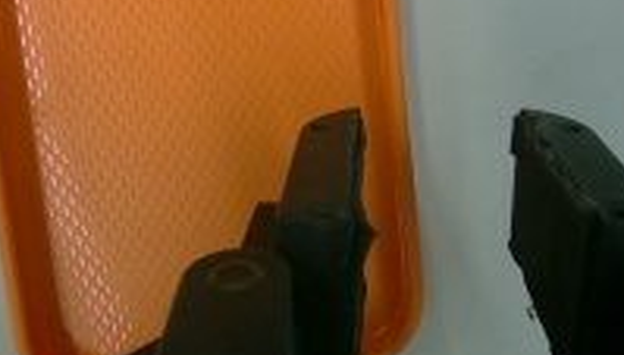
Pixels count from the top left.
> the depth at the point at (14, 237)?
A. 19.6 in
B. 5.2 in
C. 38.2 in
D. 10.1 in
B
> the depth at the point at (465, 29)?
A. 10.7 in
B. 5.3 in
B
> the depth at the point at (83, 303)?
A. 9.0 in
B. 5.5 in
B
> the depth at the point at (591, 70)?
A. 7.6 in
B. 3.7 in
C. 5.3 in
C
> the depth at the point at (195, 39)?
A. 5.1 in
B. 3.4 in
A
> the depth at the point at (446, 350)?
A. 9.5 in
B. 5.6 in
B
